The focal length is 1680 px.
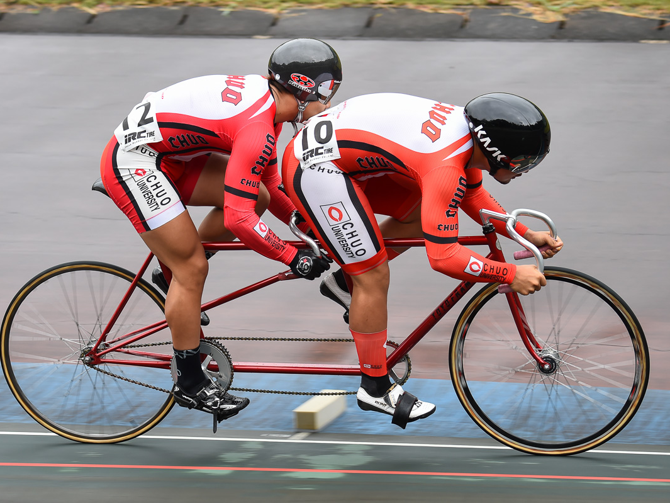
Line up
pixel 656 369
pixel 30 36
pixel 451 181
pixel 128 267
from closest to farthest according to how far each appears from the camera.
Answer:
pixel 451 181 < pixel 656 369 < pixel 128 267 < pixel 30 36

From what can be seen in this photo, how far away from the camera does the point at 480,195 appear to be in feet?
26.0

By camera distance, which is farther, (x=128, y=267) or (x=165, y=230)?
(x=128, y=267)

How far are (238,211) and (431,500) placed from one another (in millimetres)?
1564

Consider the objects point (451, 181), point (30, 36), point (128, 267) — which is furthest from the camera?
point (30, 36)

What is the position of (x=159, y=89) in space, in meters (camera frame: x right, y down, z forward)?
(-2.04, -1.89, 19.55)

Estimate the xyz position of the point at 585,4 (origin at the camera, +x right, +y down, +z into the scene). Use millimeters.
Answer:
(3325, -3275, 22333)

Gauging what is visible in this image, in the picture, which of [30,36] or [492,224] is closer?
[492,224]

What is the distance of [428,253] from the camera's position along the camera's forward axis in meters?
7.08

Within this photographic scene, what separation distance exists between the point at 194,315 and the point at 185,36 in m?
15.2

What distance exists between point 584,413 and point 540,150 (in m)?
1.66

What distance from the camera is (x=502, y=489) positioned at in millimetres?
7630

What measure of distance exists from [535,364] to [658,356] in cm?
266

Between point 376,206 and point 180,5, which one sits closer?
point 376,206

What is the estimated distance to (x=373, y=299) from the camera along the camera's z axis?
7.68 metres

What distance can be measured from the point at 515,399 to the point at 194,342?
1.67 m

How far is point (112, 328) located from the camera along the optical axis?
8.71m

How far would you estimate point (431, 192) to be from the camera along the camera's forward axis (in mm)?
6968

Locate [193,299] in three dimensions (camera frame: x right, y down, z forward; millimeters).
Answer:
(-664, 227, 7901)

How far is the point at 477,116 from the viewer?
7076 mm

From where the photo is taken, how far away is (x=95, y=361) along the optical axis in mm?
8645

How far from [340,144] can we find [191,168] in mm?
1138

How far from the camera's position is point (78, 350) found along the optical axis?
8770 mm
